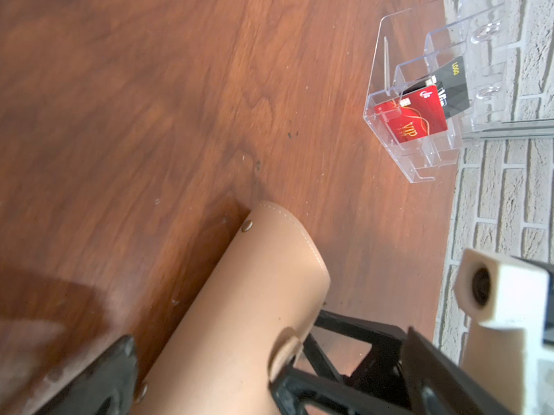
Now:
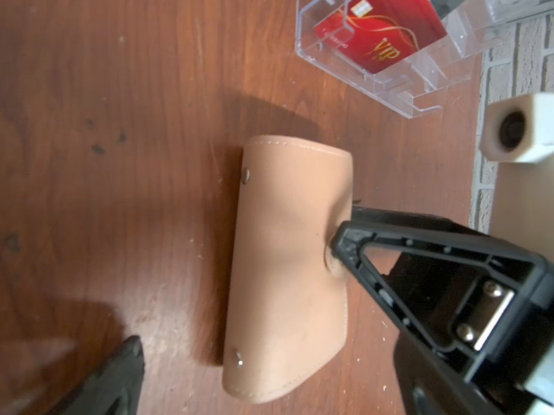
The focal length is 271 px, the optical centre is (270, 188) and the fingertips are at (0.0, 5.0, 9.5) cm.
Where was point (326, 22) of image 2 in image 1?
[382, 105]
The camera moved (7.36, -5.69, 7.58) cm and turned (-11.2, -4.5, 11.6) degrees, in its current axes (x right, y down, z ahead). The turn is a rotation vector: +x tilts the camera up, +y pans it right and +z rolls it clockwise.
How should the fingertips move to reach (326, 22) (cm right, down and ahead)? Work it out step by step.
In image 1: (382, 105)
Lens distortion: small
Without the rotation = (382, 105) rotated by (11.2, 4.5, -11.6) degrees = (392, 11)
Shift in x = 392 − 326 = 66 px
Pixels from centre = 392 − 270 = 122 px
Depth = (focal length × move right − pixels from centre × move ahead) ÷ shift = (271 × 7.36 − 122 × 7.58) ÷ 66 = (1994.56 − 924.76) ÷ 66 = 1069.8 ÷ 66 = 16.2 cm
Right of the camera ≈ 3.3 cm
Down from the camera ≈ -9.4 cm
Offset = (right, down, depth) − fingertips = (3.3, -9.4, 16.2) − (0.0, 5.0, 9.5) = (3.3, -14.4, 6.7) cm
If I closed now, would that point be between the fingertips? no
